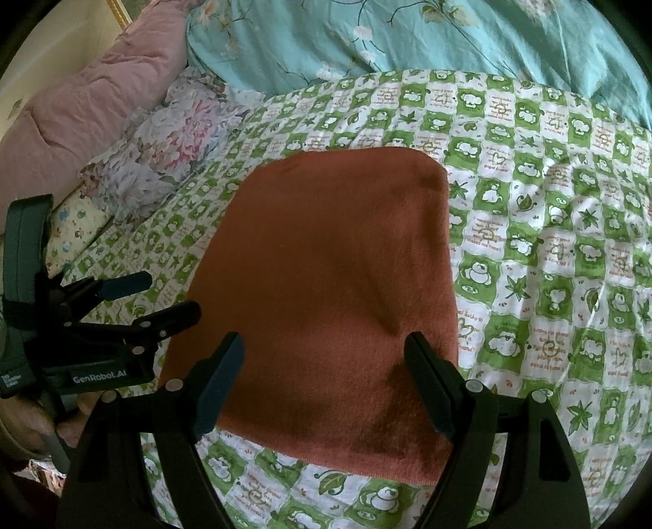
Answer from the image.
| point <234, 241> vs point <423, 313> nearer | point <423, 313> |
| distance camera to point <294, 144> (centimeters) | 34 |
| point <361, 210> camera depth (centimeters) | 19 |
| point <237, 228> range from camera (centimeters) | 23 |
